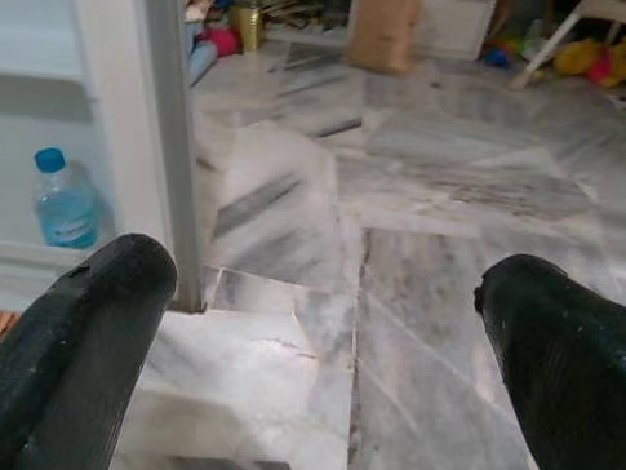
the spot at (287,430) observed depth: 91 centimetres
the spot at (333,359) or the spot at (269,251) farther away: The spot at (269,251)
spatial distance the spot at (399,244) to the spot at (287,430): 59 centimetres
the spot at (518,271) depth estimate: 10 centimetres
camera-nearest of the spot at (399,244) and the spot at (173,449): The spot at (173,449)
the spot at (328,378) distance from viewpoint: 100 centimetres
the spot at (173,449) ↔ the spot at (518,271) distance: 89 centimetres
